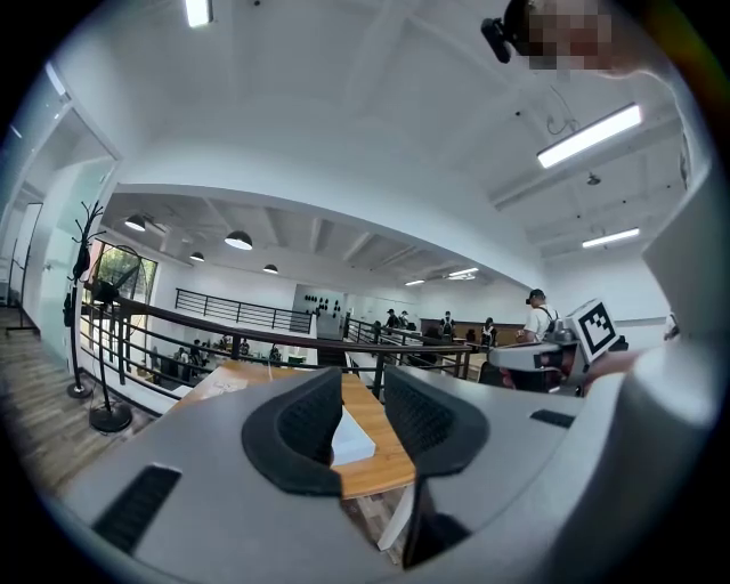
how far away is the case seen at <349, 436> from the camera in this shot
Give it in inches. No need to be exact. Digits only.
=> 21
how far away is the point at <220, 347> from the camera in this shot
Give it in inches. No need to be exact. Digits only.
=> 218
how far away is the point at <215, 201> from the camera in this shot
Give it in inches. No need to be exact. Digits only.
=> 132
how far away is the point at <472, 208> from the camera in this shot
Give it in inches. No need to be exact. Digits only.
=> 92
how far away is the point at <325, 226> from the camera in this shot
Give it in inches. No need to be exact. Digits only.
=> 190
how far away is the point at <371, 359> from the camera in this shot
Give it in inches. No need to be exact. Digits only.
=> 176
